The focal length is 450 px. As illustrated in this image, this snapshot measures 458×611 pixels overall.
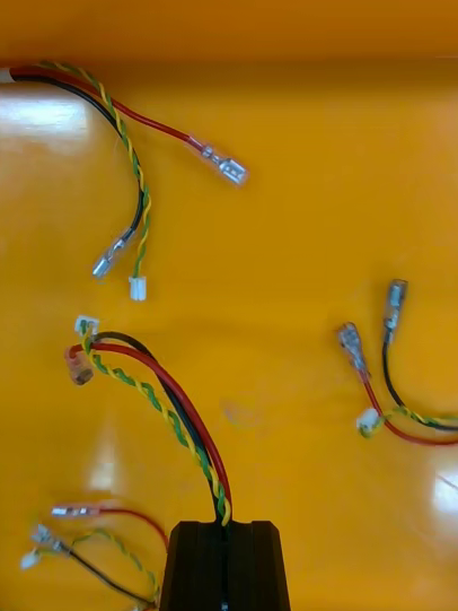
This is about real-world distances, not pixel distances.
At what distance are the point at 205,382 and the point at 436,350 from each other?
0.087 m

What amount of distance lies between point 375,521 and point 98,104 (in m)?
0.194

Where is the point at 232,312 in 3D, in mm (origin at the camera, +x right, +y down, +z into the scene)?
(1, 3, 165)

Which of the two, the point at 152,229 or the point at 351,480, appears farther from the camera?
the point at 351,480

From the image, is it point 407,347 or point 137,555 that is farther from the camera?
point 137,555

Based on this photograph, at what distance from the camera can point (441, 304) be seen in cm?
15.9

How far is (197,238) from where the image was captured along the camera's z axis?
15.9cm

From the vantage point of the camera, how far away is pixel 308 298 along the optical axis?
0.162 meters

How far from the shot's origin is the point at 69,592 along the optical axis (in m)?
0.211

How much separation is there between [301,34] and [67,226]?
3.87 inches

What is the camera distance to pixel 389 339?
0.162 m

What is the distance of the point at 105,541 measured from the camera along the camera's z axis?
20.0 centimetres

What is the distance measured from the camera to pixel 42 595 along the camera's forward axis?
213mm

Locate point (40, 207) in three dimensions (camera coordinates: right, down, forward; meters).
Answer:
(-0.068, -0.035, 0.160)

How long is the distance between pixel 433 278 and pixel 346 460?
0.080m

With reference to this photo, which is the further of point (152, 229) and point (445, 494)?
point (445, 494)

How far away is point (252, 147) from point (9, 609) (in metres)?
0.246

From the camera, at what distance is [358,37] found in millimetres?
125

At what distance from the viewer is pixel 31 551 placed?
20.4 cm

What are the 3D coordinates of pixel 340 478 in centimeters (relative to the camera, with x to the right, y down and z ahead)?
(4.6, 7.2, 18.2)

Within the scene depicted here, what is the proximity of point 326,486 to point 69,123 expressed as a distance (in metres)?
0.170

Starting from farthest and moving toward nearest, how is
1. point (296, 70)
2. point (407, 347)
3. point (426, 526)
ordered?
point (426, 526)
point (407, 347)
point (296, 70)

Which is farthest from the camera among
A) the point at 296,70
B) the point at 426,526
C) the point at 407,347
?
the point at 426,526
